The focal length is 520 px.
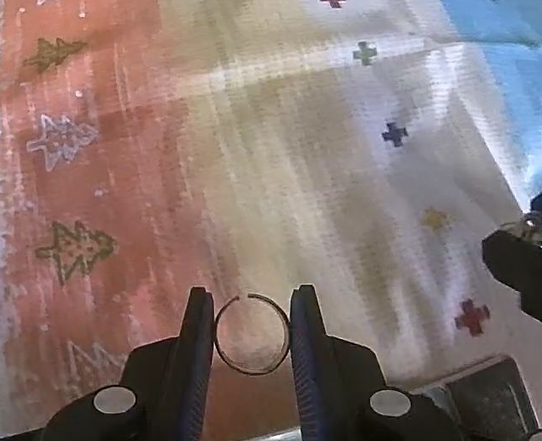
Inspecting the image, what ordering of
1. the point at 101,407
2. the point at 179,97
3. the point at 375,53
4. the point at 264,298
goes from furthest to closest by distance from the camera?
1. the point at 375,53
2. the point at 179,97
3. the point at 264,298
4. the point at 101,407

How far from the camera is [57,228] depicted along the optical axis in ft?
0.845

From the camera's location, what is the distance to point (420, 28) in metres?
0.334

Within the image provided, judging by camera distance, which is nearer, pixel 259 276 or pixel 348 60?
pixel 259 276

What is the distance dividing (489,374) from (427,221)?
11.1cm

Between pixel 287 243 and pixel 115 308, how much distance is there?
9.3cm

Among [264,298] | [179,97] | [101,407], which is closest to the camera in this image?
[101,407]

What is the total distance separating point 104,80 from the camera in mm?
295

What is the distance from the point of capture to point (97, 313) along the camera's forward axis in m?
0.243

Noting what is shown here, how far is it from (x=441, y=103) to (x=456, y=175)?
0.164 feet

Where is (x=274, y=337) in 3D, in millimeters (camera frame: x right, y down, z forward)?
(2, 57, 250)

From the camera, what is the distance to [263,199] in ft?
0.910

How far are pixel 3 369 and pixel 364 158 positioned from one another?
22.3 cm

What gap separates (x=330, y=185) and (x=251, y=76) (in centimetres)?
8.3

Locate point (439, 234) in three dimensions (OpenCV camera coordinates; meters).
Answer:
(0.093, 0.009, 0.277)

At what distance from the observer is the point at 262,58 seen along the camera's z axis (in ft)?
1.014

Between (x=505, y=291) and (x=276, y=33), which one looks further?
(x=276, y=33)

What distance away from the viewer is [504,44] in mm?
338

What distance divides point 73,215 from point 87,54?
0.110 meters

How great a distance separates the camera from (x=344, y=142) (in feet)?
0.966

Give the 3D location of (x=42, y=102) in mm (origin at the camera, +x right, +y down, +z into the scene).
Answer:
(-137, -69, 285)

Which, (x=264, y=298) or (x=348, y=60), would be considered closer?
(x=264, y=298)

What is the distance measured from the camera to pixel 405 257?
271 mm
